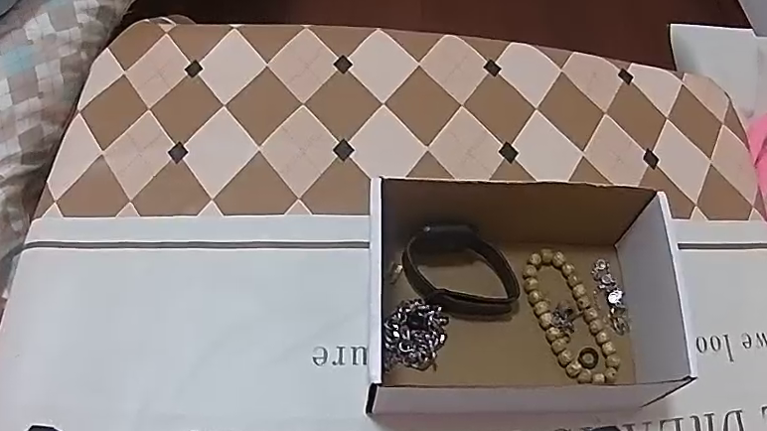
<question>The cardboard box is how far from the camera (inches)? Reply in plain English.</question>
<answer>The cardboard box lies at roughly 14.1 inches from the camera.</answer>
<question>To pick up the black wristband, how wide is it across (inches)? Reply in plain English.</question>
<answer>A gripper closing on the black wristband needs an opening of about 3.0 inches.</answer>
